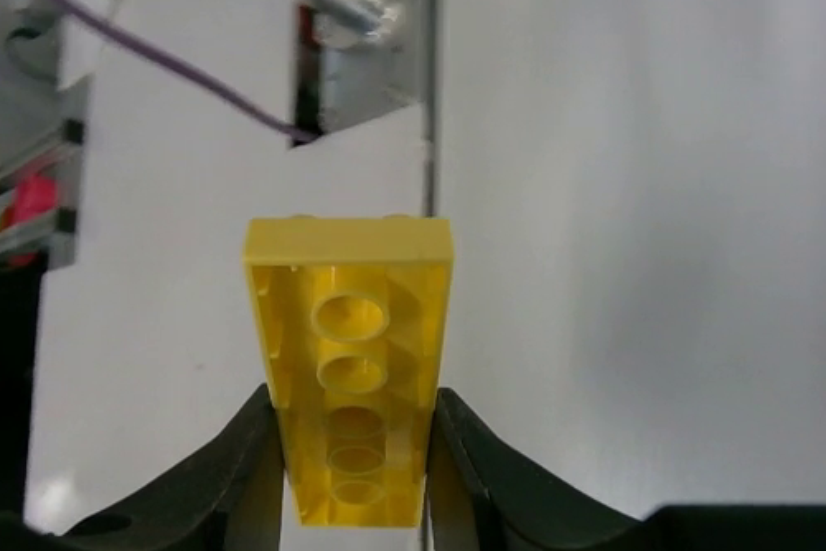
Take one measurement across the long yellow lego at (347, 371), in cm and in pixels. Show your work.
Real size ≈ 3.1 cm
Opposite edges: (266, 371), (437, 371)
Size in the image = 437 − 266 = 171 px
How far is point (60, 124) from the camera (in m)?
0.768
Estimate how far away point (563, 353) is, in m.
0.325
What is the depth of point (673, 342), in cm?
28.9
